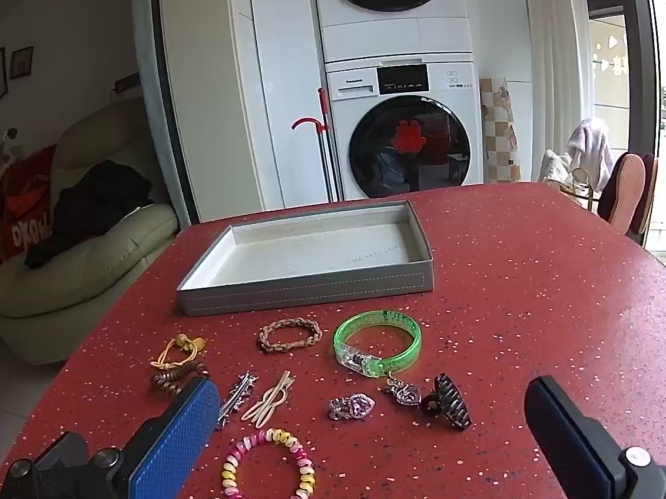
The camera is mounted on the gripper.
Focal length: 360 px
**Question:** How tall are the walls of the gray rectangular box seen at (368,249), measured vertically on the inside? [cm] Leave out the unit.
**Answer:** 3.0

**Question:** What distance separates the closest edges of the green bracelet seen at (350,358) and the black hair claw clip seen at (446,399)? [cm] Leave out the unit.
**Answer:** 4.4

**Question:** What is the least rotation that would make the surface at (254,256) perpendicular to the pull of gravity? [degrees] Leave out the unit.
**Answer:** 1

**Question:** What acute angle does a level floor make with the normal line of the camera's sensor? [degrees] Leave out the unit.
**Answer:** 24

